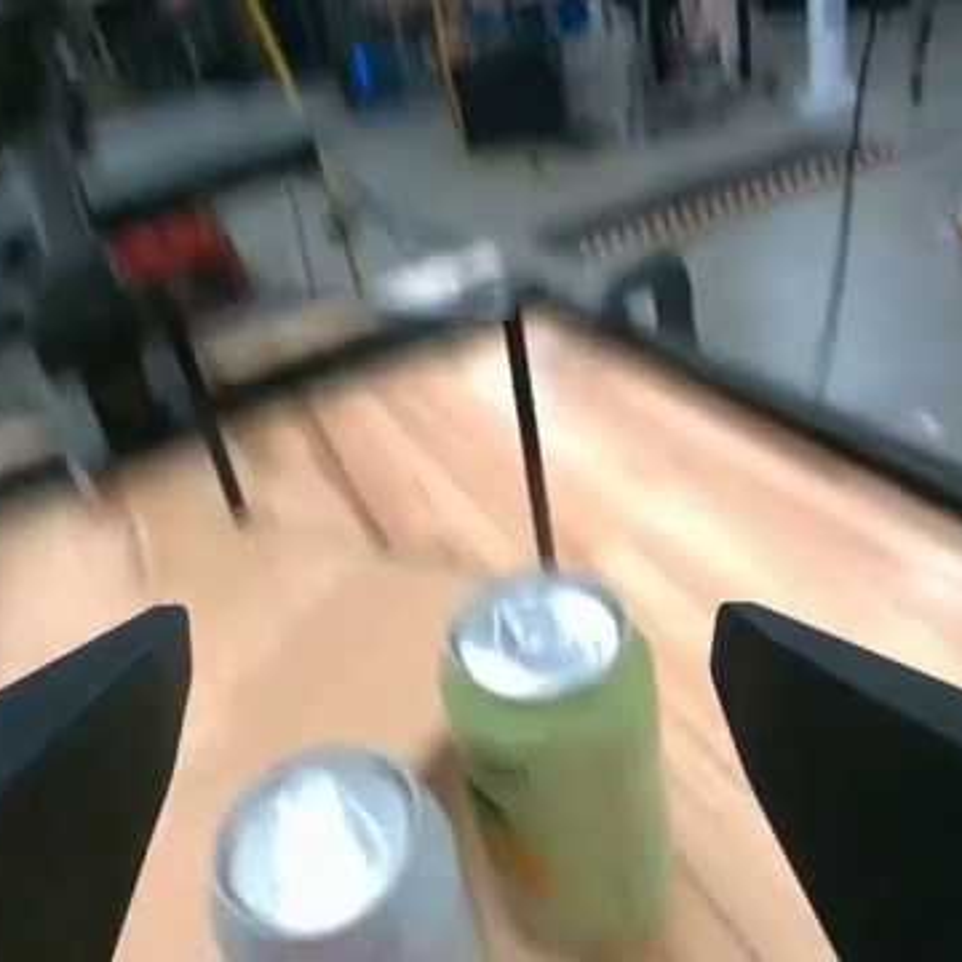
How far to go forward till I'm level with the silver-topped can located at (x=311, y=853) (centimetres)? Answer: 6.7 centimetres
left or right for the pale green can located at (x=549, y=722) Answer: right
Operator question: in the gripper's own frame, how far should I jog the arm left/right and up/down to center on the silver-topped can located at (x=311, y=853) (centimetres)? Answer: left: 2.8 centimetres, then down: 10.0 centimetres
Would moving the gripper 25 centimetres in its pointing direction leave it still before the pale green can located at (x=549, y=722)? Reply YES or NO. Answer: NO
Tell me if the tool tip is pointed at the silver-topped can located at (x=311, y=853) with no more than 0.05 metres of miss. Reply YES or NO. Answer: NO
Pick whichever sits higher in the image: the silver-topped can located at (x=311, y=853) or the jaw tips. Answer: the jaw tips
